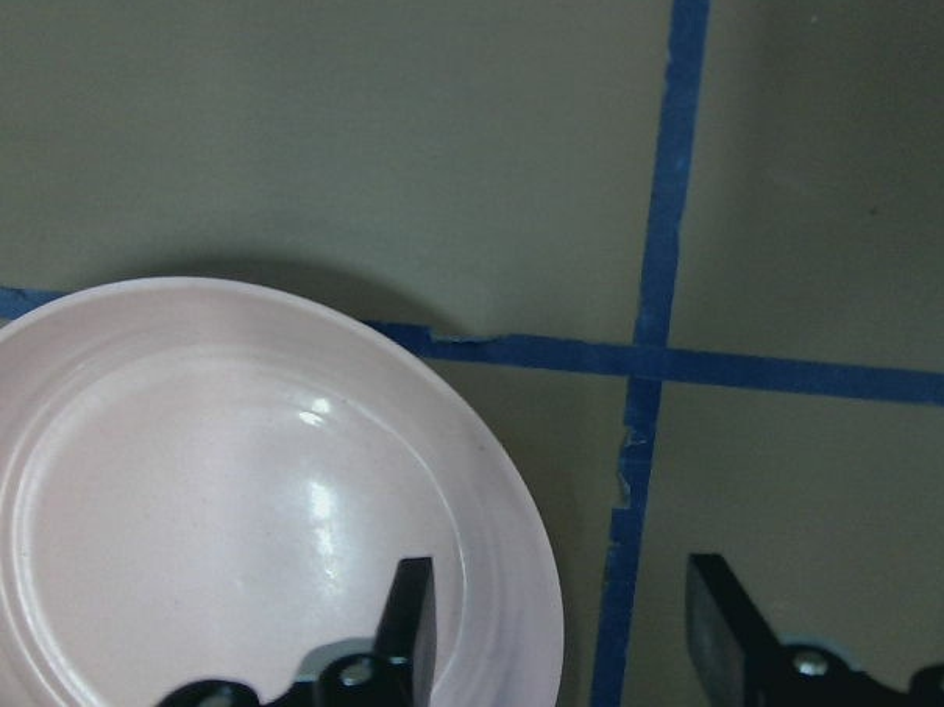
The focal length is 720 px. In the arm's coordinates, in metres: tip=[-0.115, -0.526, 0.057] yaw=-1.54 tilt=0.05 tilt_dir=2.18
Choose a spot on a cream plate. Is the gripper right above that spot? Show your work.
Cream plate: pixel (227, 458)
Spot straight below the gripper: (554, 493)
Gap right in the image ≈ -0.101 m
Gap up in the image ≈ 0.013 m
Image right, in the arm's axes = (cos(yaw), sin(yaw)) = (cos(-1.54), sin(-1.54)) = (0.031, -1.000)
Image up, in the arm's axes = (-sin(yaw), cos(yaw)) = (1.000, 0.031)
Move = gap right * image right + gap up * image up = -0.101 * (0.031, -1.000) + 0.013 * (1.000, 0.031) = (0.010, 0.101) m
Target = tip + move = (-0.115, -0.526) + (0.010, 0.101) = (-0.105, -0.425) m
Distance to move = sqrt(0.010^2 + 0.101^2) = 0.101 m
Lined up (within 0.02 m)? 0.101 >= 0.02, so no
